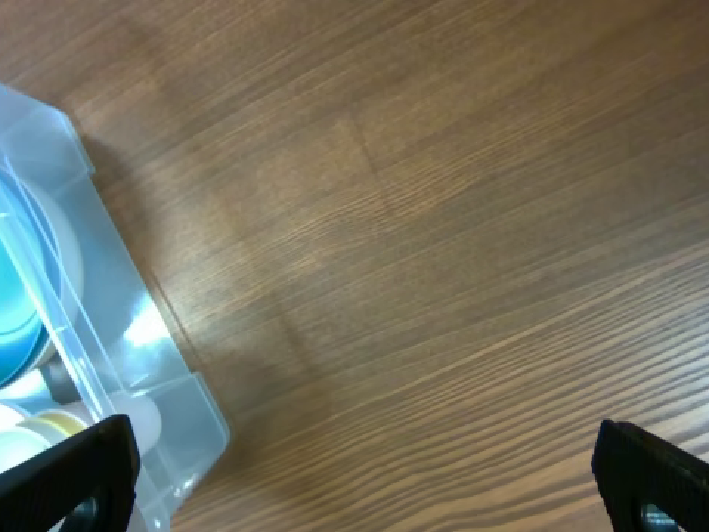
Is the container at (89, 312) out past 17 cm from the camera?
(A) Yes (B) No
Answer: (A)
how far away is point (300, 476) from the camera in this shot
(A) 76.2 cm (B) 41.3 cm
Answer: (B)
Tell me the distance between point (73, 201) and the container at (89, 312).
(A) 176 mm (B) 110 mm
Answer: (B)
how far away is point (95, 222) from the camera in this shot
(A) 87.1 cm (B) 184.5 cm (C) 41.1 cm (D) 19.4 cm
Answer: (C)
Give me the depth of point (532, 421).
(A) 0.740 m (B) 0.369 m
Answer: (B)
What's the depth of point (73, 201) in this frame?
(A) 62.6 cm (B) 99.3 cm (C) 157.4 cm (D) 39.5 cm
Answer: (D)
